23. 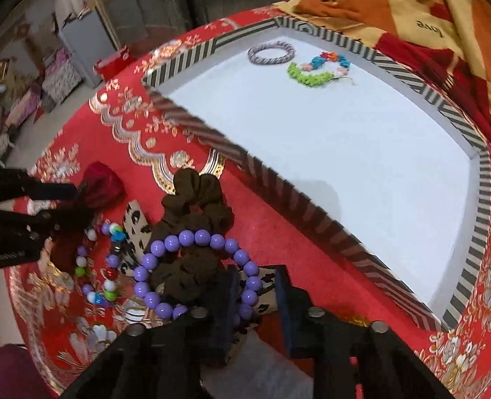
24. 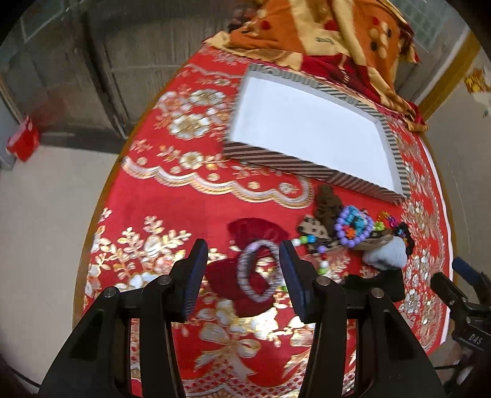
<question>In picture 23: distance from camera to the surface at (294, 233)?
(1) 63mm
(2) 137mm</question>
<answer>(2) 137mm</answer>
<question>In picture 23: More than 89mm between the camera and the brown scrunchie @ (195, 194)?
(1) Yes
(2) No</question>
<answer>(1) Yes</answer>
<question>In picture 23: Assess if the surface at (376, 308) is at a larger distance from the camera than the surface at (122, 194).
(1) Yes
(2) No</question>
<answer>(2) No</answer>
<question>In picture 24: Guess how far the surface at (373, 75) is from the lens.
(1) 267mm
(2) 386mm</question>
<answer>(2) 386mm</answer>
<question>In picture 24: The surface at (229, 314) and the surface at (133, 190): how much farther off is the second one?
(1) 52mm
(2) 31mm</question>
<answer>(2) 31mm</answer>
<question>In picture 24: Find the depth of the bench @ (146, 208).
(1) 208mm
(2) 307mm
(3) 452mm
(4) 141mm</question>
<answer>(1) 208mm</answer>
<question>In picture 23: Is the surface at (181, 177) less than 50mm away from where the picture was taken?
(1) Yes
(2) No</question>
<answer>(2) No</answer>
